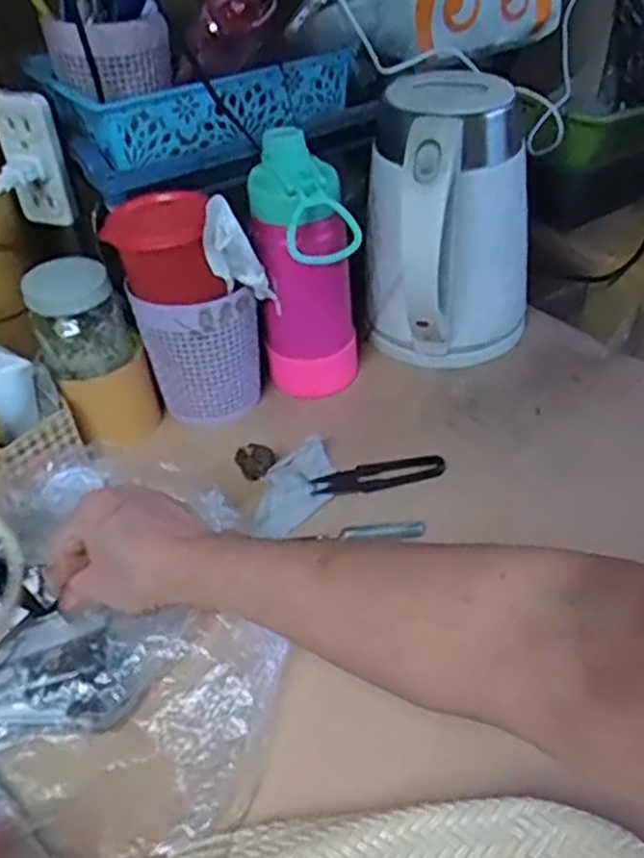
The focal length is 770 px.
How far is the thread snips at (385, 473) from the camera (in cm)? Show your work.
Edge pixels: (311, 489), (445, 463)
Real size ≈ 10.2 cm
Size in the image = √((445 - 311)² + (489 - 463)²) = 136 px
Distance = focal length × real size / size in the image = 770 × 10.2 / 136 = 57.7 cm
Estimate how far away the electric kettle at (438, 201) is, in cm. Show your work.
Edge pixels: (447, 69), (447, 368)
Real size ≈ 24.5 cm
Size in the image = 368 - 69 = 299 px
Distance = focal length × real size / size in the image = 770 × 24.5 / 299 = 63.1 cm
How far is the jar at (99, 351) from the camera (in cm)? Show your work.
Edge pixels: (49, 260), (136, 441)
Real size ≈ 15.2 cm
Size in the image = √((136 - 49)² + (441 - 260)²) = 201 px
Distance = focal length × real size / size in the image = 770 × 15.2 / 201 = 58.2 cm
